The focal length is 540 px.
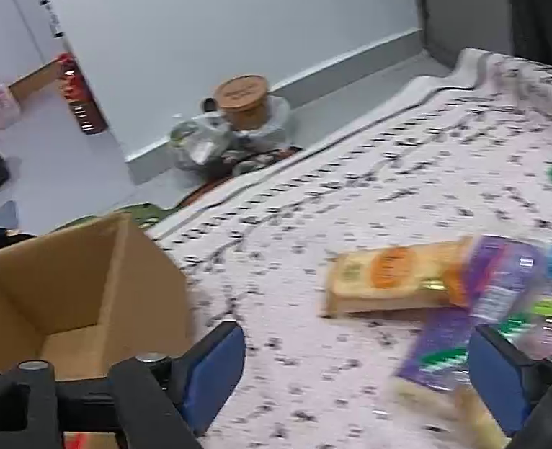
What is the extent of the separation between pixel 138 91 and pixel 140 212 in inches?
12.28

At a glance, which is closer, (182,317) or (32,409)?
(32,409)

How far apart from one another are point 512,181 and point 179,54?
1.124 meters

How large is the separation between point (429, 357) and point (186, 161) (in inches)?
43.11

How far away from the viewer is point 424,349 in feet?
0.933

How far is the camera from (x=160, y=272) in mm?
350

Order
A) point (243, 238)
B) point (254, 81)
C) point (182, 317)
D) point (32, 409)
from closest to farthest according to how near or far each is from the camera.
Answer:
point (32, 409)
point (182, 317)
point (243, 238)
point (254, 81)

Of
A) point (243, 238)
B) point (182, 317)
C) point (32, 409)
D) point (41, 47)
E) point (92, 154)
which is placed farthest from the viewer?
point (41, 47)

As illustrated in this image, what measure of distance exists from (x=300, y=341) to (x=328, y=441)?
7.5 centimetres

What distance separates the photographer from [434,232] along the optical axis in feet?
1.191

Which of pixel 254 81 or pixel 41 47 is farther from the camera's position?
pixel 41 47

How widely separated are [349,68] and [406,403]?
51.44 inches

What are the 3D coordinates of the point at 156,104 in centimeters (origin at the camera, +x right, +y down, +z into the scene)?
(-32.3, -31.4, 138.6)

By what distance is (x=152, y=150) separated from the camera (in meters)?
1.413

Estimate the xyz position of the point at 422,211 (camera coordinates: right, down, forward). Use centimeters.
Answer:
(10.6, -0.9, 38.0)

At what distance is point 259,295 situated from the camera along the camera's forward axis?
38.2 centimetres

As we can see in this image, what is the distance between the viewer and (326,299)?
361mm

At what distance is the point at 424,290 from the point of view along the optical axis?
0.292m

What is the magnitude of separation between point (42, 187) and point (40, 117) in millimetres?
578

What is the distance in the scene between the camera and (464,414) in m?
0.236

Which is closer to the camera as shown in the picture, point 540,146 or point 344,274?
point 344,274

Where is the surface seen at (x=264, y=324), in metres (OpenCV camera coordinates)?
(-0.009, 0.068, 0.363)

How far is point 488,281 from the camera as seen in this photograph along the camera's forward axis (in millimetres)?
288
